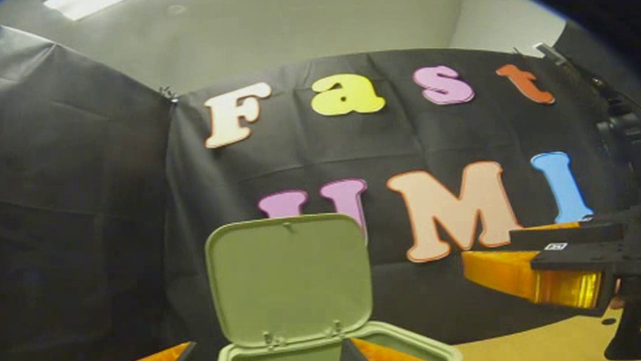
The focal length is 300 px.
Q: Which lies at the greater depth: the spot at pixel (99,144) or the spot at pixel (247,327)?
A: the spot at pixel (99,144)
Q: What is the depth value of the spot at pixel (215,92)? A rough figure will do. Say it as you would aloud.
A: one hundred ten centimetres
Q: Say which is nearer to the lens: the spot at pixel (506,180) or the spot at pixel (449,107).
A: the spot at pixel (506,180)
Q: Can you tell me which is farther away, the spot at pixel (323,24) or the spot at pixel (221,137)?
A: the spot at pixel (323,24)
